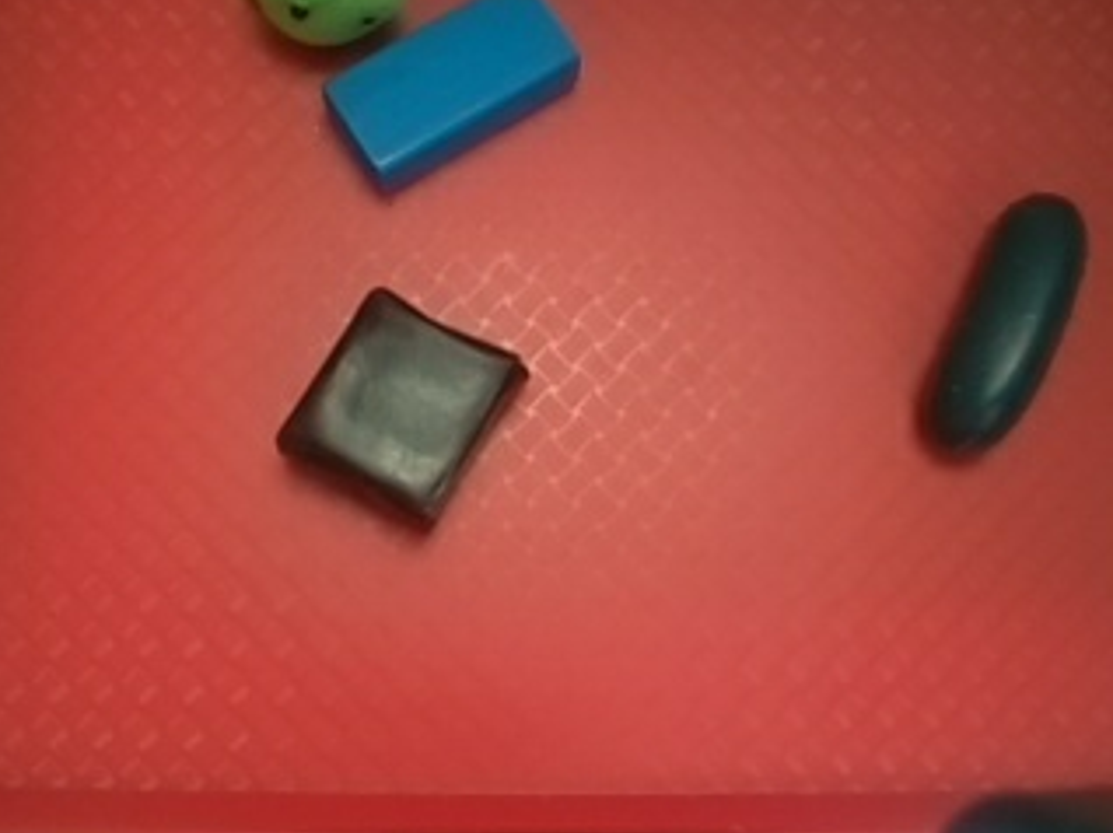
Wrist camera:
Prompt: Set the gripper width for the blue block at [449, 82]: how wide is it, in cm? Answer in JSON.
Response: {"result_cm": 3.2}

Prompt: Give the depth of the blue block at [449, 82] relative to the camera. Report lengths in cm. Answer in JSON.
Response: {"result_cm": 28.5}

